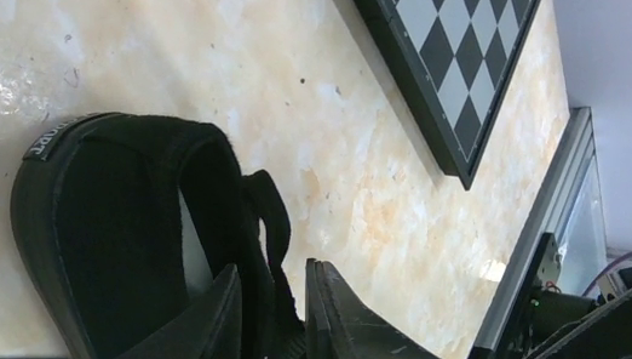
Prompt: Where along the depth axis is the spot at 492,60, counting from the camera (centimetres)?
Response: Roughly 42.4 cm from the viewpoint.

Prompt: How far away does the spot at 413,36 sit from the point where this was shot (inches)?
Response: That's 12.9 in.

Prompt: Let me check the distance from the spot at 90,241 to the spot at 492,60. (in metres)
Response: The distance is about 0.358 m.

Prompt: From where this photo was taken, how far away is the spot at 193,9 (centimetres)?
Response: Approximately 22.3 cm.

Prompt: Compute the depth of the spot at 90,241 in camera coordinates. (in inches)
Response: 6.0 in, roughly.

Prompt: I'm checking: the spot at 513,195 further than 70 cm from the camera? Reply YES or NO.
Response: NO

